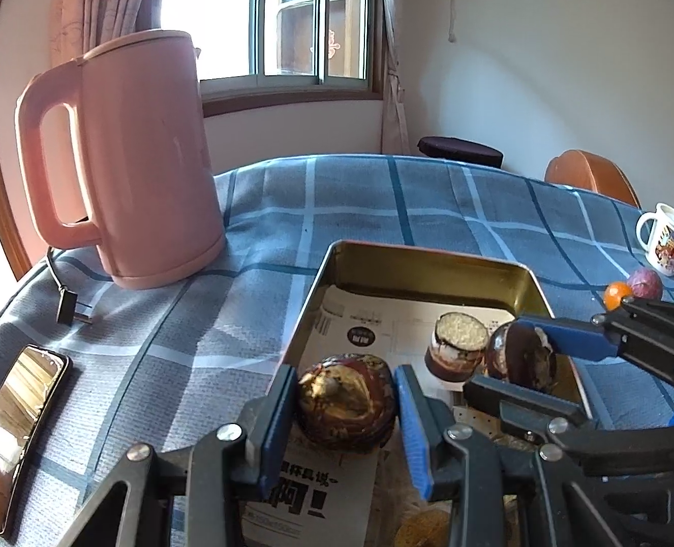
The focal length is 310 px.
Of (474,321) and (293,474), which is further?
(474,321)

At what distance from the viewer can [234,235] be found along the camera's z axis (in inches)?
12.95

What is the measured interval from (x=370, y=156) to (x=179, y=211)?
25.5 cm

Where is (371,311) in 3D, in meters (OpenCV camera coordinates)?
(0.025, 0.027, 0.224)

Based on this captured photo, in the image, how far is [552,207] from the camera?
0.364 metres

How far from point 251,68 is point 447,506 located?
5.020ft

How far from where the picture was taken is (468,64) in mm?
1857

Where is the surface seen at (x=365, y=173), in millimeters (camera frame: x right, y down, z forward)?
(34, -123, 370)

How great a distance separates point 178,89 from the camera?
208mm

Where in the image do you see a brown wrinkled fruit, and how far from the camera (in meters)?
(344, 404), 0.097 meters

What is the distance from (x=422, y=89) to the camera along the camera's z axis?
215.4cm

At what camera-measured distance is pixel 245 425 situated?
8.0 centimetres

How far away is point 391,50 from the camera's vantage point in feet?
6.042

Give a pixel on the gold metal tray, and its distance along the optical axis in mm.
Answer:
[407,258], 219 mm

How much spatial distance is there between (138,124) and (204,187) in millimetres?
96

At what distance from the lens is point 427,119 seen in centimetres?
226.6

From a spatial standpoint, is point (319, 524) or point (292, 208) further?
point (292, 208)

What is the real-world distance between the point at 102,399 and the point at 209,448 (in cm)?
14.4

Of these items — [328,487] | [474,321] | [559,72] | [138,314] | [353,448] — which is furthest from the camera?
[559,72]
